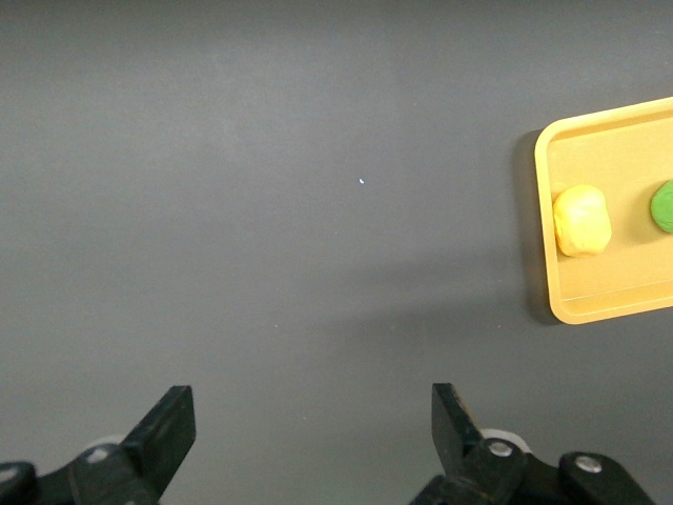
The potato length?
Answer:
8.4 centimetres
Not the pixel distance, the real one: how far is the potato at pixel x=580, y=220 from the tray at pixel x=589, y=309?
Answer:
13.1 centimetres
